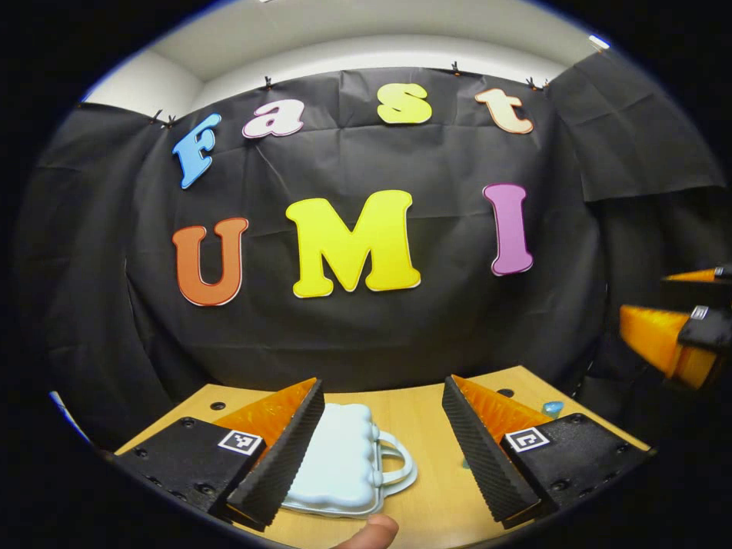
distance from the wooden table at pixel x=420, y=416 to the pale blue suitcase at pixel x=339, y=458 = 31.9cm.
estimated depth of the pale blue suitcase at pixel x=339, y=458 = 22.6cm.
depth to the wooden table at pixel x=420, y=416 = 47.5cm.
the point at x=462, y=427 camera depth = 8.7cm.
